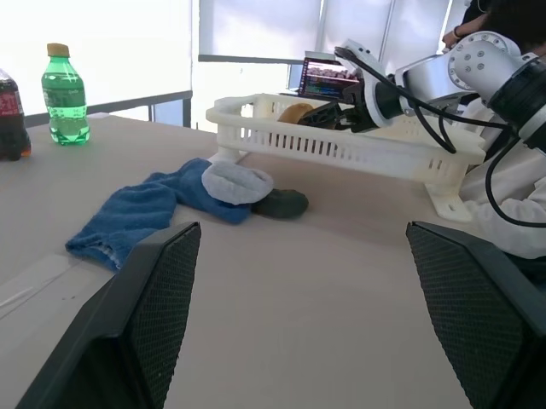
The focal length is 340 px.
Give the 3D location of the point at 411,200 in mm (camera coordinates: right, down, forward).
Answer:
(202, -10, 492)

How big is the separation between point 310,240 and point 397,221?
13.5cm

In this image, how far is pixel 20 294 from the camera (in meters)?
0.256

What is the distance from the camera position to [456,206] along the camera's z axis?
472 mm

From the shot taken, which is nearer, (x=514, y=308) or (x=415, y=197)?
(x=514, y=308)

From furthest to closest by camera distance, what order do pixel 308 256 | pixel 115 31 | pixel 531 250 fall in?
pixel 115 31 → pixel 531 250 → pixel 308 256

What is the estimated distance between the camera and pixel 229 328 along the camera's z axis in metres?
0.241

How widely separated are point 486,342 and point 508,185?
0.843 metres

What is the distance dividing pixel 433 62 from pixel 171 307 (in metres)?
0.393

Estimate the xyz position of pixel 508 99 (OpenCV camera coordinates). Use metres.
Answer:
(0.225, -0.104, 0.319)

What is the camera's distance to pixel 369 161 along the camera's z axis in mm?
407

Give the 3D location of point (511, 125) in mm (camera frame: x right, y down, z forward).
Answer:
(240, -83, 336)

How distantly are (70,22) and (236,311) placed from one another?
993mm

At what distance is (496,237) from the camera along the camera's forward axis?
71.9cm

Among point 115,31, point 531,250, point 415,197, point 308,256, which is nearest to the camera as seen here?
point 308,256

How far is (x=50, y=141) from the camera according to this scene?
60.0cm

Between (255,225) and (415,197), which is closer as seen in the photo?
(255,225)

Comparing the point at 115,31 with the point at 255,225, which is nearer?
the point at 255,225

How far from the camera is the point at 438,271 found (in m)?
0.083

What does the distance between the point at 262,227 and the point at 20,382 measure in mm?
247

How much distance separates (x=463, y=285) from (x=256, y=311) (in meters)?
0.203

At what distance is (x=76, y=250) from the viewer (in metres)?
0.307

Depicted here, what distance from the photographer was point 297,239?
36.8 centimetres
